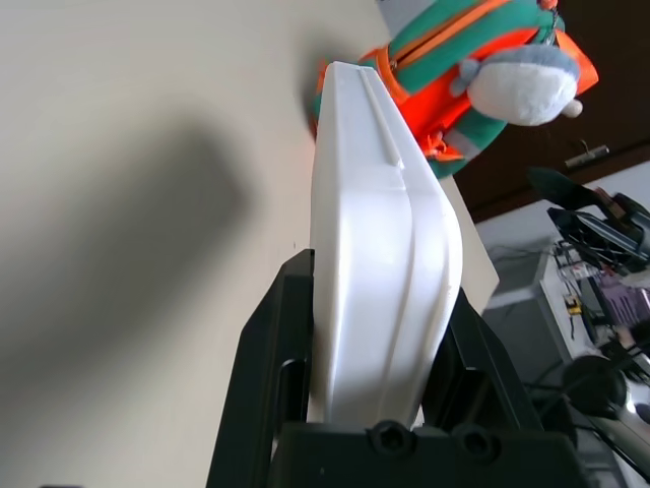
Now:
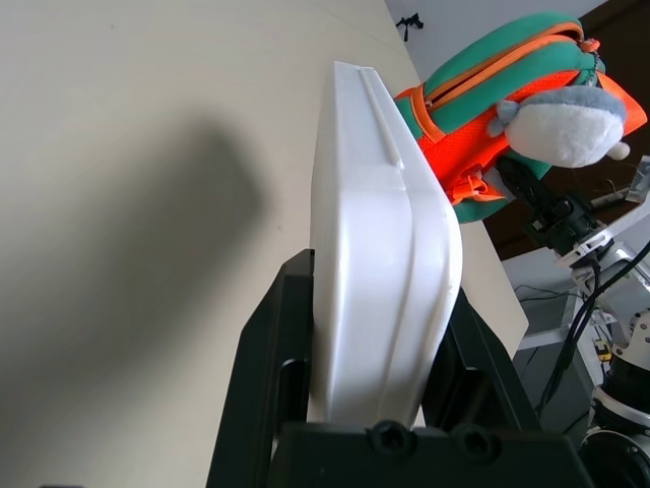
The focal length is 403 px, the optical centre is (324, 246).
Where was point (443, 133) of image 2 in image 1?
[407, 94]
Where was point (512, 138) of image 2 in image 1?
[473, 98]
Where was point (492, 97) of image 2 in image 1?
[454, 56]
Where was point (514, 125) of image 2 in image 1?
[475, 85]
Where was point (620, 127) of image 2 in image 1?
[573, 86]
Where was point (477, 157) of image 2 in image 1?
[441, 117]
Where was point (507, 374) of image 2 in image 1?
on the gripper
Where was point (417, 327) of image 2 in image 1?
on the gripper
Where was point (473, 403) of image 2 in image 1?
on the gripper
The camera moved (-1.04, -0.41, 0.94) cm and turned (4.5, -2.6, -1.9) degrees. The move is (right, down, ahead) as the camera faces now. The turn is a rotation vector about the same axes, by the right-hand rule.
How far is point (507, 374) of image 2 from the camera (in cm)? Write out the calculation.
In image 1: it moves with the camera, so can't triangulate
Estimated depth ~ 8.1 cm
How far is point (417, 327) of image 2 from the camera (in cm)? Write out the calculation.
In image 1: it moves with the camera, so can't triangulate
Estimated depth ~ 8.1 cm
